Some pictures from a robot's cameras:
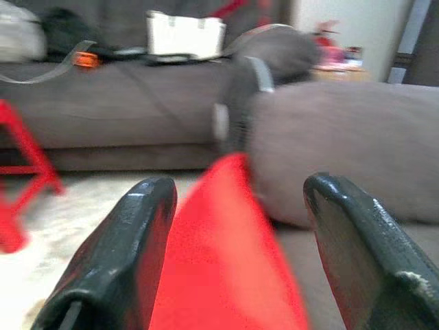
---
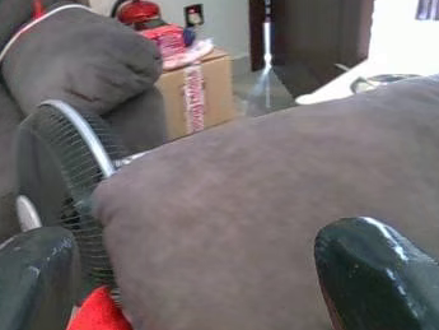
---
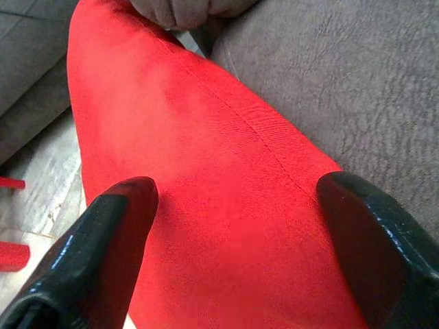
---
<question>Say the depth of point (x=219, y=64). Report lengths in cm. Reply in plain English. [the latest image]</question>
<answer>Around 18.6 centimetres.</answer>
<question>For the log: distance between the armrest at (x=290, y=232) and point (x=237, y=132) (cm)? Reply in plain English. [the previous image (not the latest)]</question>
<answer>About 14.2 centimetres, straight-line.</answer>
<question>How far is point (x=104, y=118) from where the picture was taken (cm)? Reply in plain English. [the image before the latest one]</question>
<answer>Depth: 91.9 centimetres.</answer>
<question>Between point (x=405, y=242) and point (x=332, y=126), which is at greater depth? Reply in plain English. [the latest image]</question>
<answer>Looks like point (x=332, y=126).</answer>
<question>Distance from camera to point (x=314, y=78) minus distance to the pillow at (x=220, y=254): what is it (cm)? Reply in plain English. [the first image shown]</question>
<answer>56.5 centimetres more distance.</answer>
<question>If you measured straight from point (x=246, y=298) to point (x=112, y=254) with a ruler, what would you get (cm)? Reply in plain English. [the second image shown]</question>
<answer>They're about 14.0 centimetres apart.</answer>
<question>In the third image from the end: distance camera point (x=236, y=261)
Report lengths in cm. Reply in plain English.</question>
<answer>The depth is 31.7 centimetres.</answer>
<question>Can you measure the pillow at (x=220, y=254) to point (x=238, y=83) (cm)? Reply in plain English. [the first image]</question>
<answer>Around 51.5 centimetres, point to point.</answer>
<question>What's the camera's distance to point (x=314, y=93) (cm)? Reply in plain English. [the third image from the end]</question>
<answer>43.2 centimetres from the camera.</answer>
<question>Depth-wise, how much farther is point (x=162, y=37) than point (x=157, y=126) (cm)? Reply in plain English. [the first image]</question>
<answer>I'd say 18.2 centimetres.</answer>
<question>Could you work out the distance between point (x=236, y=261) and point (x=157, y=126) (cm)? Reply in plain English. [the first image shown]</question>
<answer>Looks like 71.0 centimetres.</answer>
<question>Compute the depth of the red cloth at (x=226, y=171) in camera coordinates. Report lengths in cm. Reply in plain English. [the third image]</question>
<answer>The camera is 11.3 centimetres from the red cloth at (x=226, y=171).</answer>
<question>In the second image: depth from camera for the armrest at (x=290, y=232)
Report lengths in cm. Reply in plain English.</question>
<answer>Its depth is about 45.8 centimetres.</answer>
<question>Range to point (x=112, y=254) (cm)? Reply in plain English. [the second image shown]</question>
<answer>Around 48.3 centimetres.</answer>
